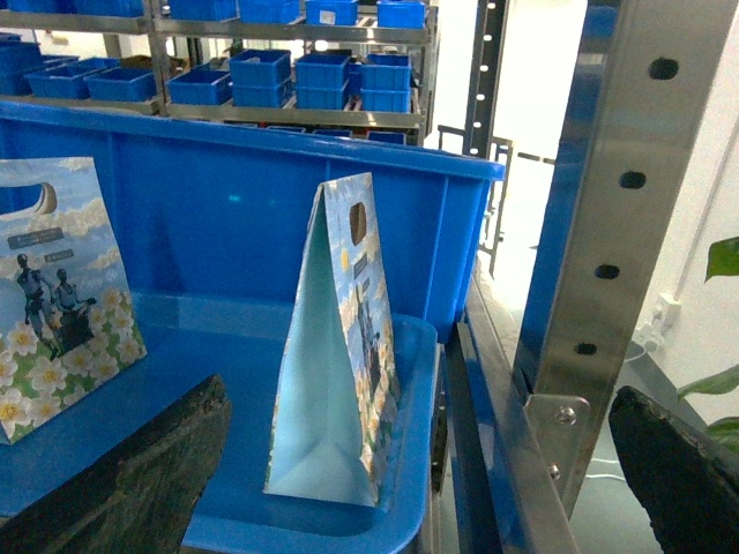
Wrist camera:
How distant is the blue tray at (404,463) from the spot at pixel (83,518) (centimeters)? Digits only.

17.3

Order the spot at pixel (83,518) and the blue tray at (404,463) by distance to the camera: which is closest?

spot at pixel (83,518)

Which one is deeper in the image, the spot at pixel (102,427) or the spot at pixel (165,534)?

spot at pixel (102,427)

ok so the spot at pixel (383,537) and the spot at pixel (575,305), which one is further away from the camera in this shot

spot at pixel (575,305)

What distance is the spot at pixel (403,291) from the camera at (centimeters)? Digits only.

41.6

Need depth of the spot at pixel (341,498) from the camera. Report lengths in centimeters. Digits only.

22.7

